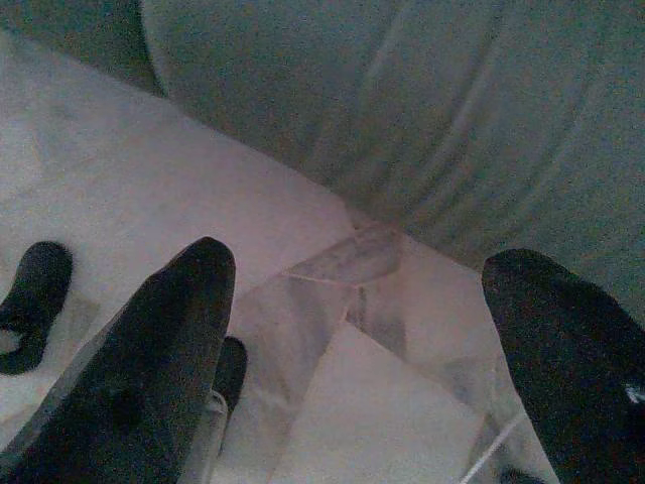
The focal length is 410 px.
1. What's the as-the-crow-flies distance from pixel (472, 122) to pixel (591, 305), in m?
approx. 0.179 m
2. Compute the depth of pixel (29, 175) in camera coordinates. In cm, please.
approx. 62.9 cm
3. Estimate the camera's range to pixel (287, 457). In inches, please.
approx. 24.9 in
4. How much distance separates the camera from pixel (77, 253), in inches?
approx. 24.6 in
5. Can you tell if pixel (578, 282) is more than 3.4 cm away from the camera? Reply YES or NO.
YES
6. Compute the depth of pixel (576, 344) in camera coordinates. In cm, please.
approx. 6.9 cm
